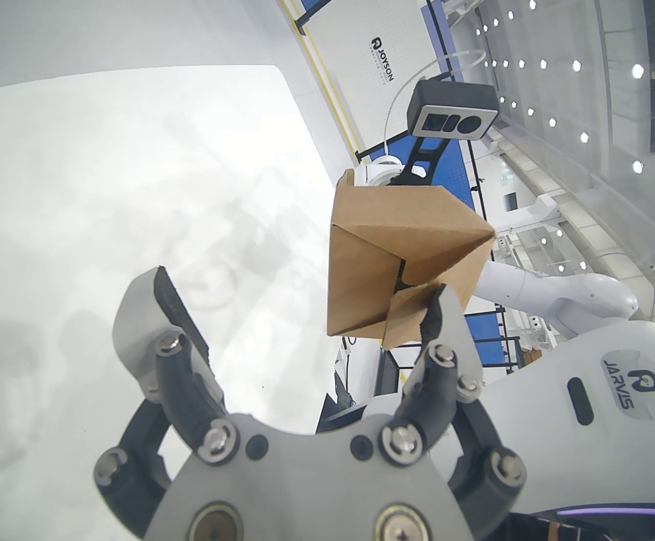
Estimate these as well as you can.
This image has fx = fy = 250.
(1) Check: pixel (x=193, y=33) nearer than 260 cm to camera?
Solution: yes
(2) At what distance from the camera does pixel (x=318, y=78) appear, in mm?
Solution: 2435 mm
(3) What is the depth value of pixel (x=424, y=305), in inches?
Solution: 5.2 in
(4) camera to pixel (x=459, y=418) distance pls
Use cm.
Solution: 7.7 cm
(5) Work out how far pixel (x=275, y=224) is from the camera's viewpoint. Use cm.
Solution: 45.7 cm
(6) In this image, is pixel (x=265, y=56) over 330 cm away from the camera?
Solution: no
